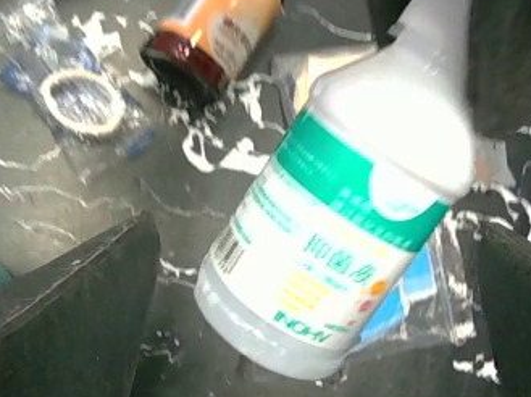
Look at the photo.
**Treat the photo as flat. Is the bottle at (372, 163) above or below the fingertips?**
above

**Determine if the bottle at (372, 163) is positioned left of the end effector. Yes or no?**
no

